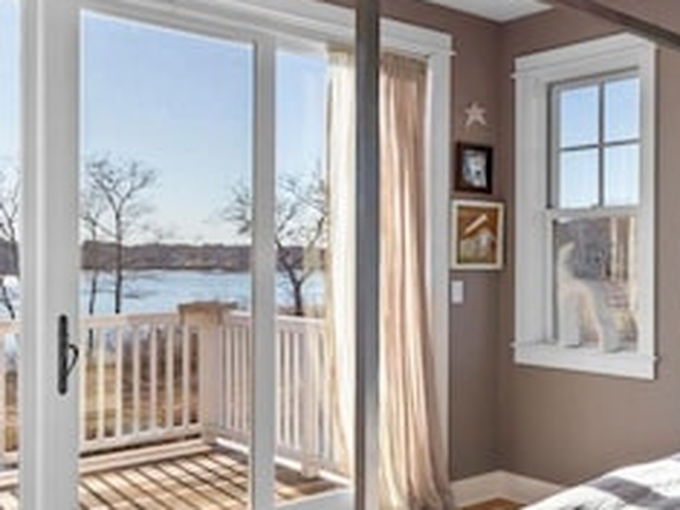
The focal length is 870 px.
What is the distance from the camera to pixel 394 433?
4.15 meters

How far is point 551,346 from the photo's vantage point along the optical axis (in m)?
4.33

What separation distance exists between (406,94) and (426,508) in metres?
1.98

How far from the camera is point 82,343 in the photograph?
11.5 ft

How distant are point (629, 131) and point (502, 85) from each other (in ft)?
2.81

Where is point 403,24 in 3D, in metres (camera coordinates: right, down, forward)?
(0.33, -1.11, 4.24)

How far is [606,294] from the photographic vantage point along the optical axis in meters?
4.09

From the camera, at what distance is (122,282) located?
3610mm

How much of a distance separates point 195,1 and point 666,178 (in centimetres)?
211

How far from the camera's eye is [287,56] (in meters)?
4.00

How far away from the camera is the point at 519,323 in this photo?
448 cm

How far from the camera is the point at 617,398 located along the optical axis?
3.93 m

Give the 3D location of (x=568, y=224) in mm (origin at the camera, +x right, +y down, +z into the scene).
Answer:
(1161, -155, 4275)

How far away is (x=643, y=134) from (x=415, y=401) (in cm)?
165

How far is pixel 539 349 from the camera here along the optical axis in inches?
172

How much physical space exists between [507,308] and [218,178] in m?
1.67

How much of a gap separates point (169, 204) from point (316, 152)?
725 millimetres

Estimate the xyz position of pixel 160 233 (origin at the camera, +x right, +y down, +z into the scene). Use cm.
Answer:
(-66, -9, 367)
